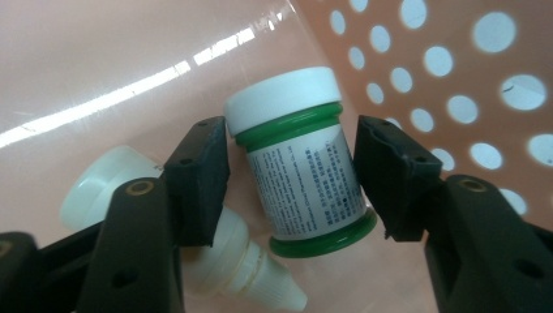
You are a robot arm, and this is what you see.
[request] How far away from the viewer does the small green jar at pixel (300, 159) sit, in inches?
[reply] 3.6 in
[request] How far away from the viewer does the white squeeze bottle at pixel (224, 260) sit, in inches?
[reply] 3.4 in
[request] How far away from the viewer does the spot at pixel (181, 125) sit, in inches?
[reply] 4.5 in
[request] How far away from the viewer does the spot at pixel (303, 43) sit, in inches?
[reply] 4.9 in
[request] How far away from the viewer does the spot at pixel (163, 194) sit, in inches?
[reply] 2.6 in
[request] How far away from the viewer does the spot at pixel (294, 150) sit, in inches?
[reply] 3.6 in
